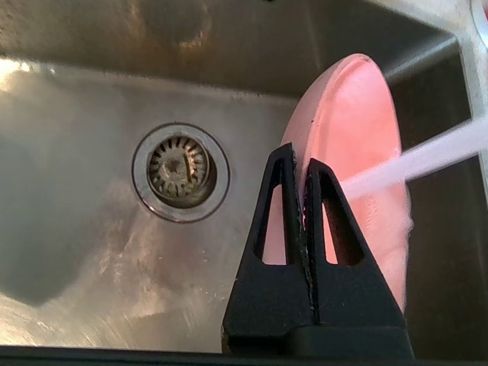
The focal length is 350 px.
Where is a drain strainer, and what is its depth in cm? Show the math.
Position in the image: (179, 161)
Opposite edges: (180, 123), (180, 221)
Apparent span = 221 - 123 = 98 px
Actual span ≈ 11.4 cm
Distance = focal length × actual span / apparent span = 350 × 11.4 / 98 = 40.7 cm
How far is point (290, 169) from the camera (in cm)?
12.3
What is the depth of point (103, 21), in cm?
28.8
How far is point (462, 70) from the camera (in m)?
0.391
